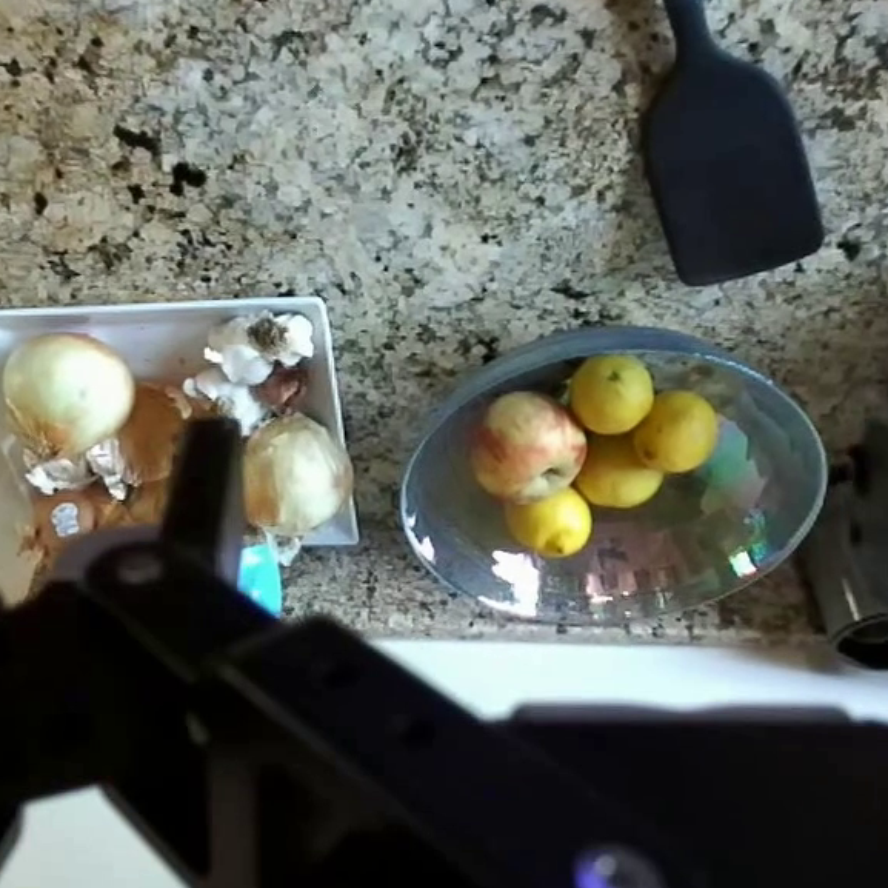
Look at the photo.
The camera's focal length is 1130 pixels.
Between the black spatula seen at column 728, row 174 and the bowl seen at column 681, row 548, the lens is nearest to the black spatula.
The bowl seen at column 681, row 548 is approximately 28.9 cm in width.
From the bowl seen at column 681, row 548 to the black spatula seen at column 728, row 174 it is 28.4 cm.
